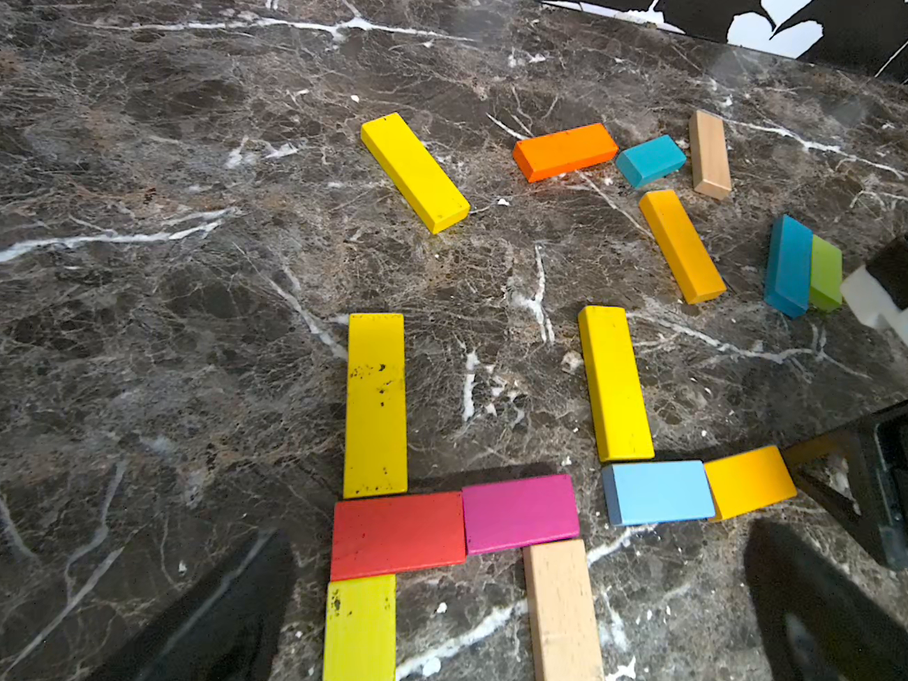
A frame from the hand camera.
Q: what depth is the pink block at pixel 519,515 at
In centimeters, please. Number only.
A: 23.5
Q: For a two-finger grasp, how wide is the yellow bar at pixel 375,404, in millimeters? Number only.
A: 30
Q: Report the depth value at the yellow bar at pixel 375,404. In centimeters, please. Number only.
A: 24.1
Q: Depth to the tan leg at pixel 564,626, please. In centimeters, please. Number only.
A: 21.8
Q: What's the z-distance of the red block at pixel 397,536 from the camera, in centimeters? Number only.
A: 21.6
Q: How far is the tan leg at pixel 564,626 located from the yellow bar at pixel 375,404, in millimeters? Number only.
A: 134
